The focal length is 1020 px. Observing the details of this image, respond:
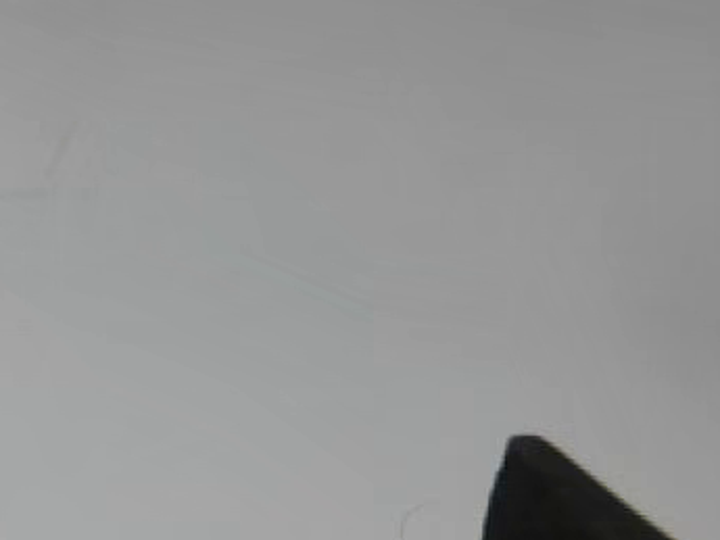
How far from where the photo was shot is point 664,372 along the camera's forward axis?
40.4 centimetres

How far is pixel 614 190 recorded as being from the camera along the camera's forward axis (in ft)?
1.530

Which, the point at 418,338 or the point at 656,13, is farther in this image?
the point at 656,13

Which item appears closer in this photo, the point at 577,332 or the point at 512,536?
the point at 512,536

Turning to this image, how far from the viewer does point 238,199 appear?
1.426 ft

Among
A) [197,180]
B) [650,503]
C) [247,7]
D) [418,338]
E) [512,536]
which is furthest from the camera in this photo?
[247,7]

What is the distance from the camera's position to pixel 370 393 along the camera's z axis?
1.243 ft

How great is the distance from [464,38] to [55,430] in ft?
0.957

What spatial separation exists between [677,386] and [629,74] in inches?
7.26

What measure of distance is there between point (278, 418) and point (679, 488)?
0.142 metres

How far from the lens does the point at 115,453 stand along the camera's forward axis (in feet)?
1.140

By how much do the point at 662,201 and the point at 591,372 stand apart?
0.344 feet

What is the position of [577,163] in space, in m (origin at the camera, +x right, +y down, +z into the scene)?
(0.096, -0.047, 0.476)

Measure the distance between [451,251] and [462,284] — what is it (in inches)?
0.71

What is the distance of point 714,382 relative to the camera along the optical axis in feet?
1.327

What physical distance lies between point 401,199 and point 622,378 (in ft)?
0.386

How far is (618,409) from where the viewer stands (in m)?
0.390

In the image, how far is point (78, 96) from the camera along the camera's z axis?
46.3 cm

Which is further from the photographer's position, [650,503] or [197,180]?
[197,180]

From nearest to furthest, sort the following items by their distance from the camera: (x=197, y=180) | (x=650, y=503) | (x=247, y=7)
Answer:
(x=650, y=503) → (x=197, y=180) → (x=247, y=7)

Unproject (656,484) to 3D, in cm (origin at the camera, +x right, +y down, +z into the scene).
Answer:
(10.3, 7.6, 37.1)

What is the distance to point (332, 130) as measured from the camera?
47.0cm

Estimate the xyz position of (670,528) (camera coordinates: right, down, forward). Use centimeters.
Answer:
(10.5, 8.8, 36.1)
